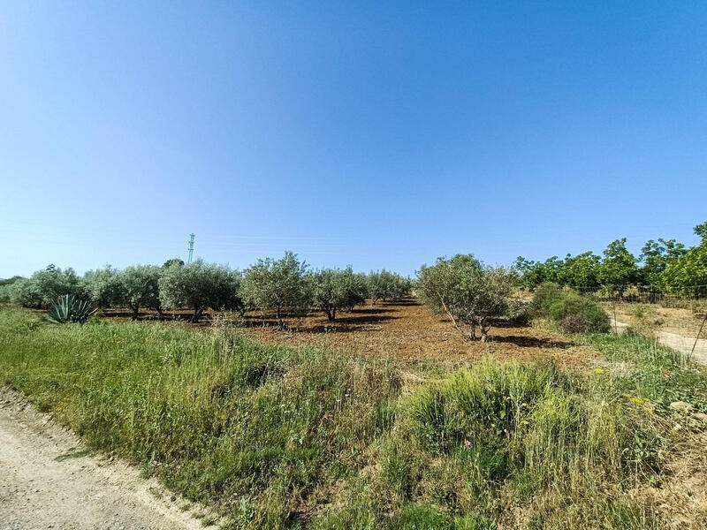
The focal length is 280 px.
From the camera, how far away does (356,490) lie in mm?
3422

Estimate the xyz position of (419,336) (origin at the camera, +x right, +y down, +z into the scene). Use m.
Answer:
(3.72, 4.02, 15.82)

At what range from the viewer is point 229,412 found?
481cm

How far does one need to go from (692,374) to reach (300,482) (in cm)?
889

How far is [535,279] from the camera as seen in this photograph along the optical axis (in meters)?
55.3

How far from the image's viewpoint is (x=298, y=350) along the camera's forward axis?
829 centimetres

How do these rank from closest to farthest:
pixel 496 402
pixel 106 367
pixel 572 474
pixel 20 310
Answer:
pixel 572 474
pixel 496 402
pixel 106 367
pixel 20 310

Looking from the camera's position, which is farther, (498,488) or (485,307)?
(485,307)

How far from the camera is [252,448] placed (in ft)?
13.4

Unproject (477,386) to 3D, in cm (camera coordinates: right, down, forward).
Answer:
(203, 199, 458)

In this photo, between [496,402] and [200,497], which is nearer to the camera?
[200,497]

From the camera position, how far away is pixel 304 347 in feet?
30.0

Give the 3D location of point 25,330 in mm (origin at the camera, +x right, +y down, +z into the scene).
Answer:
(-12944, 2596, 11047)

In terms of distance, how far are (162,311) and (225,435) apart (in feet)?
101

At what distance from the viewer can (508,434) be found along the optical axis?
13.0 feet

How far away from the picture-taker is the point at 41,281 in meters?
26.2

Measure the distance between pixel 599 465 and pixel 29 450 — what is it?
818 centimetres

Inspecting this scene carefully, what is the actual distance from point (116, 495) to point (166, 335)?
6.46 meters

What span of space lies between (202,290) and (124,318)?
734cm

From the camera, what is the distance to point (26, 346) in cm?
844

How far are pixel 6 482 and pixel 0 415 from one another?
124 inches

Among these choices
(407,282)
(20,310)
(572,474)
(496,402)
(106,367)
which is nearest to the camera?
(572,474)

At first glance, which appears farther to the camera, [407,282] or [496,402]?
[407,282]
